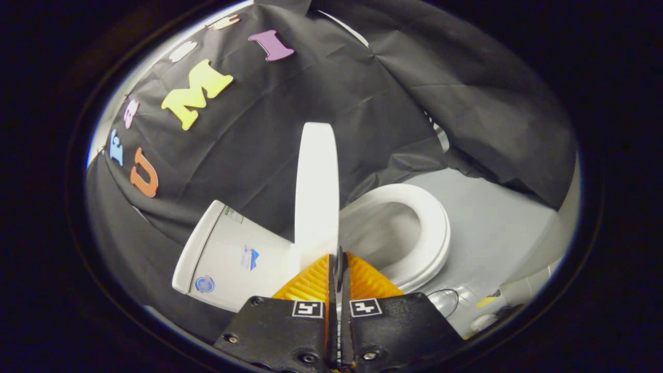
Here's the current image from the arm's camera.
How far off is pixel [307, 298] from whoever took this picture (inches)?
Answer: 3.0 inches
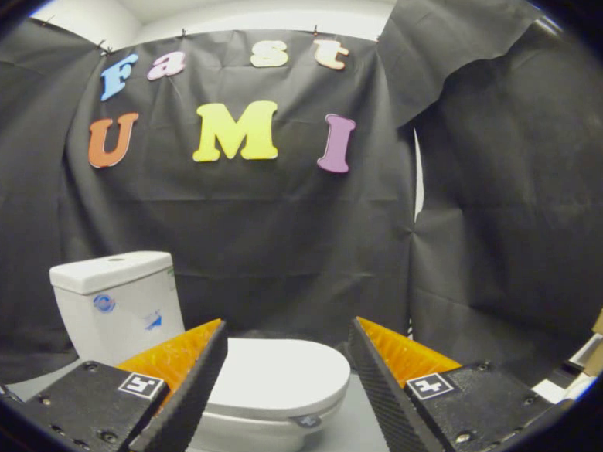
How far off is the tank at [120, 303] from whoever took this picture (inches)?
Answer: 15.3 inches
